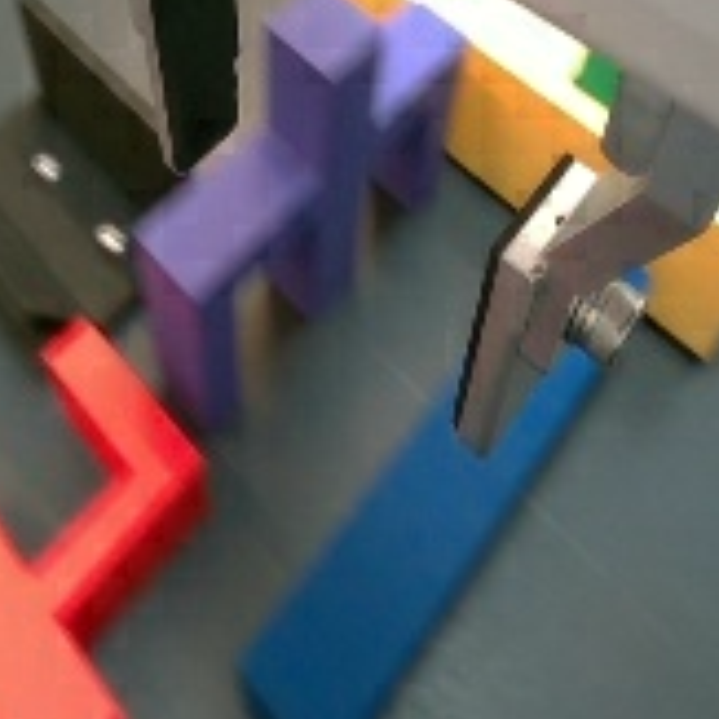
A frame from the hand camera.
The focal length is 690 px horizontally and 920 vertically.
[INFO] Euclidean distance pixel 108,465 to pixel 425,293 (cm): 15.3
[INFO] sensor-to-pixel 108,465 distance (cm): 26.4
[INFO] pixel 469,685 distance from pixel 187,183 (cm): 19.3
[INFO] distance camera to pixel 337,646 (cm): 21.0
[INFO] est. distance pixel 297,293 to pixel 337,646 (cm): 13.4
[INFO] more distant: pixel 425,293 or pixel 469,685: pixel 425,293
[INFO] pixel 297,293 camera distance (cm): 30.8
